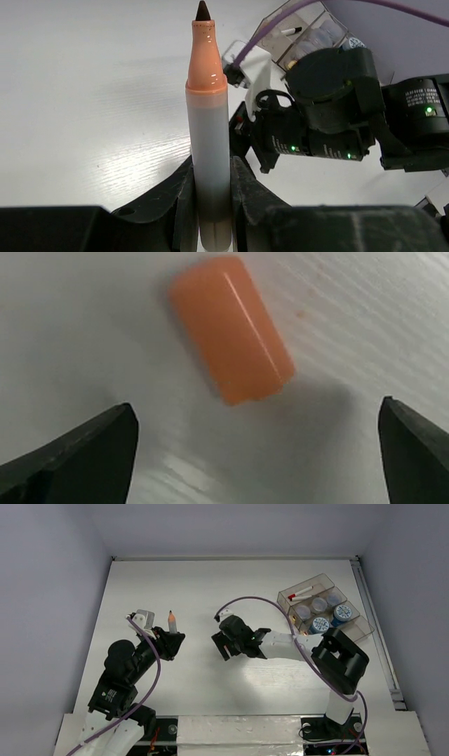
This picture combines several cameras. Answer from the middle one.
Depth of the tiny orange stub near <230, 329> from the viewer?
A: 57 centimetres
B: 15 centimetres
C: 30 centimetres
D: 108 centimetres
B
